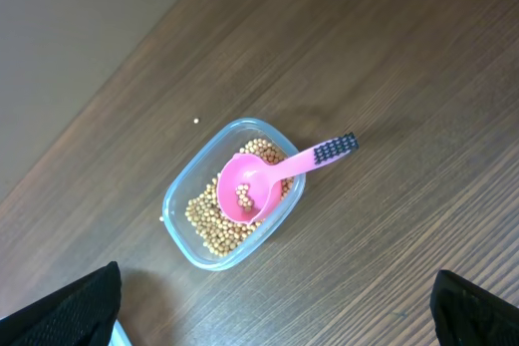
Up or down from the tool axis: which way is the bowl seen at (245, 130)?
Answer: Down.
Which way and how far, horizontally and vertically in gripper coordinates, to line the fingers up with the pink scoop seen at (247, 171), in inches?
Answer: Left by 1.4 in and down by 3.5 in.
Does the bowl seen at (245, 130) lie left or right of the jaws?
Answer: Left.
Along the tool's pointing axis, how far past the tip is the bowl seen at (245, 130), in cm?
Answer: 27.3 cm.
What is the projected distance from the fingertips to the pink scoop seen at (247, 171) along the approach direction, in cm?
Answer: 26.3 cm.
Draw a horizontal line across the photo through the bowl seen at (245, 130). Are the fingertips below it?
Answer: Yes.
